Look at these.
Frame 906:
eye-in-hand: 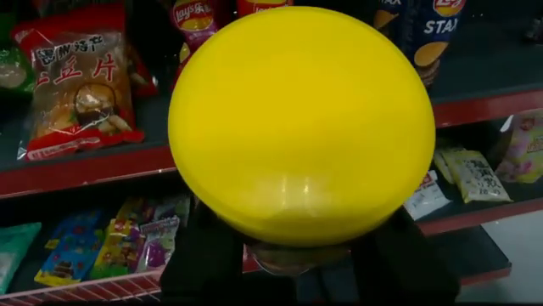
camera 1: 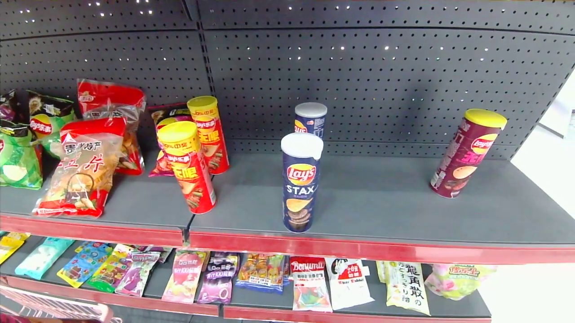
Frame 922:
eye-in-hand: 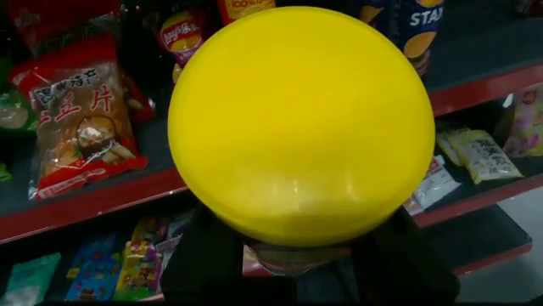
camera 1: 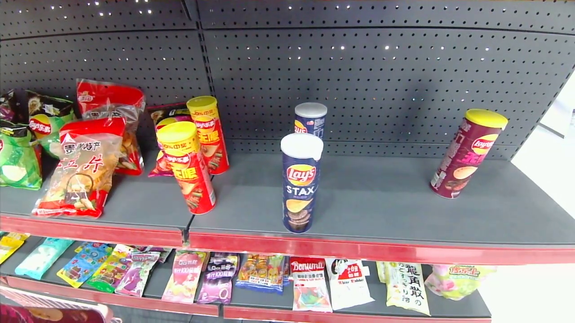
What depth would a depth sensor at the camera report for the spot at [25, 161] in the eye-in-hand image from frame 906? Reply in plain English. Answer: Around 427mm.
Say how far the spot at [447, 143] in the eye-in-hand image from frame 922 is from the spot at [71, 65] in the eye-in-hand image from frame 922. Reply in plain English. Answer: Around 1024mm, point to point.
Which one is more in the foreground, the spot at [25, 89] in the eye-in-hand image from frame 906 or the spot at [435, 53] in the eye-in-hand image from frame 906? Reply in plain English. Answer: the spot at [435, 53] in the eye-in-hand image from frame 906
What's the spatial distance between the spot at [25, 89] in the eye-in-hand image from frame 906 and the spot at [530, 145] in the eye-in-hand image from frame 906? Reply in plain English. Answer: The distance is about 1257mm.
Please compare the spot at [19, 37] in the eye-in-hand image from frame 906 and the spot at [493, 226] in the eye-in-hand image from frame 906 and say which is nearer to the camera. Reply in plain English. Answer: Looks like the spot at [19, 37] in the eye-in-hand image from frame 906.
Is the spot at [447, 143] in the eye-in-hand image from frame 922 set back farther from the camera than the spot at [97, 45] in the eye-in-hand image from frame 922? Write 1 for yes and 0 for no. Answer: 1
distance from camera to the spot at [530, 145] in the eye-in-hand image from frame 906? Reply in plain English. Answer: Roughly 802mm.
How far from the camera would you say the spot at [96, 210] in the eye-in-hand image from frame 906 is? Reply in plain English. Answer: Roughly 841mm from the viewpoint.
